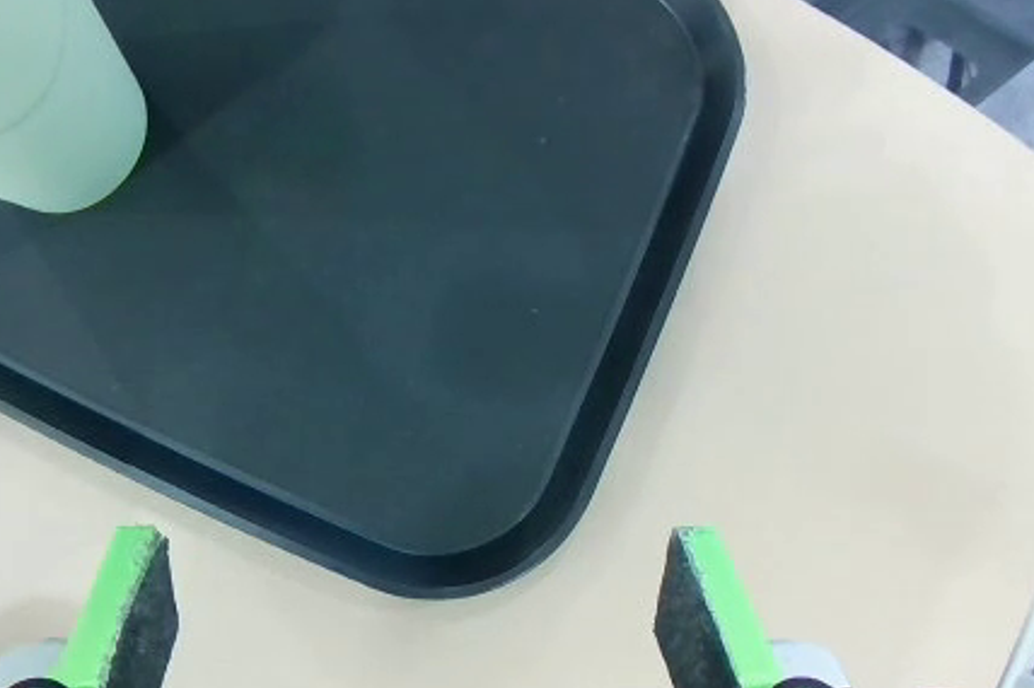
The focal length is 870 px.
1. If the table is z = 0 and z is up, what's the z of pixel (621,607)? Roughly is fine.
0 centimeters.
